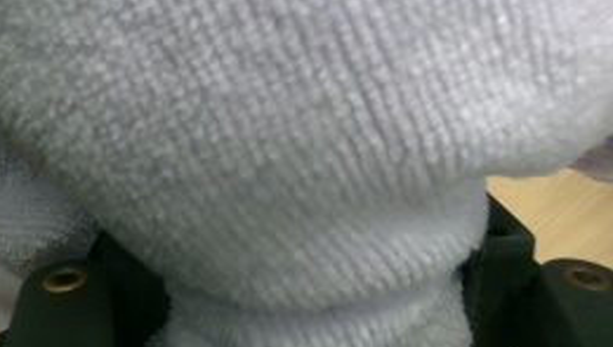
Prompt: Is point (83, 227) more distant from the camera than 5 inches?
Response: no

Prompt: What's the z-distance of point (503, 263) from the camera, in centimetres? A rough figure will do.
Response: 8

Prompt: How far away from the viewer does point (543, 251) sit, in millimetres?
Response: 509

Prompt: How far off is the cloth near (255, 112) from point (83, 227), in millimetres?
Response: 40

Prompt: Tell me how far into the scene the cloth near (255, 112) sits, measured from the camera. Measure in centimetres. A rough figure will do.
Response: 5

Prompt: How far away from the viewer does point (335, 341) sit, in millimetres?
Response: 64

